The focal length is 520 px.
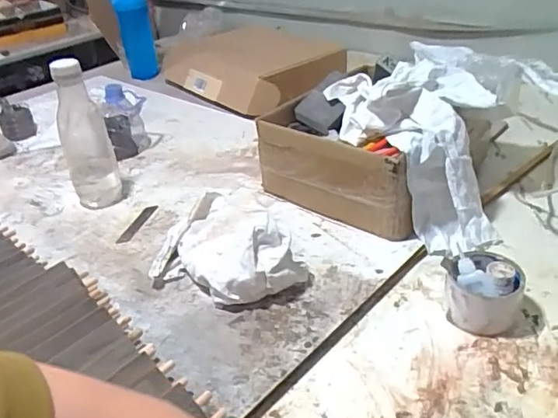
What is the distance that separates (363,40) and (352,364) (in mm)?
1192

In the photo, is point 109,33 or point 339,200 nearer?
point 339,200

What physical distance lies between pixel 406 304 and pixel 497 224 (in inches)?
8.20

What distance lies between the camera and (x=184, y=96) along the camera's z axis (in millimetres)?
1405

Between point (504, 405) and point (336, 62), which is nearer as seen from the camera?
point (504, 405)

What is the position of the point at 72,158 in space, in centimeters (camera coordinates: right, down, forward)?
(-34.5, -8.5, 87.7)

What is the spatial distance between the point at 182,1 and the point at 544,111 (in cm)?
185.0

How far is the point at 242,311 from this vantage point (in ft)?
2.056

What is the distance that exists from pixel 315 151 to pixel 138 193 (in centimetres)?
35.6

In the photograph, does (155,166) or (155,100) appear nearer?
(155,166)

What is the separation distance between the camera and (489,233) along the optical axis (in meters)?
0.718

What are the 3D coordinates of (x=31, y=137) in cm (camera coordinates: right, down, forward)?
(-56.0, -16.3, 118.7)

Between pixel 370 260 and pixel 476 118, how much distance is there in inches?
10.46

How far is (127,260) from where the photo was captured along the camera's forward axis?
739mm

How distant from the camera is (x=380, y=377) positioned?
21.41 inches

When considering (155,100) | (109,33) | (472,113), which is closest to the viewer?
(472,113)

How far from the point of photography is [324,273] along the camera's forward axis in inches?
26.46

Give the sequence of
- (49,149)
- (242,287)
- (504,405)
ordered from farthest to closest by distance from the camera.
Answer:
(49,149) → (242,287) → (504,405)

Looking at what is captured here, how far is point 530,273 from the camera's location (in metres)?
0.640

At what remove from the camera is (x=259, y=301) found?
63.2 cm

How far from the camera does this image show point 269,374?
539 mm

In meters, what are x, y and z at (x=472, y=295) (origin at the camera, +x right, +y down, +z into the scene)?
(0.210, 0.094, 0.567)

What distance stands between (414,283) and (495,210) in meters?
0.197
